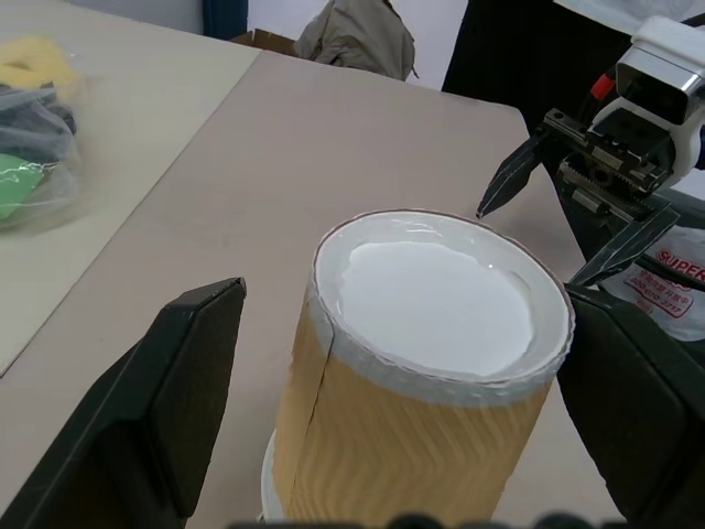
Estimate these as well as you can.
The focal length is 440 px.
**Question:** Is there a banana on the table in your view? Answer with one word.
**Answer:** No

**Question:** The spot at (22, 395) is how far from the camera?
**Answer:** around 21.5 centimeters

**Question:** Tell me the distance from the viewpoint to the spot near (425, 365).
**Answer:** around 7.2 centimeters

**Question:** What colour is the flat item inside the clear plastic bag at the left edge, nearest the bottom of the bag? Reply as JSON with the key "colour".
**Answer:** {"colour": "green"}

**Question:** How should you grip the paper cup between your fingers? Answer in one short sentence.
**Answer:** Close your fingers gently around its sides so the paper doesn't crush.

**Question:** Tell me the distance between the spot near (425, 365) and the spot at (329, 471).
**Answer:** around 3.1 centimeters

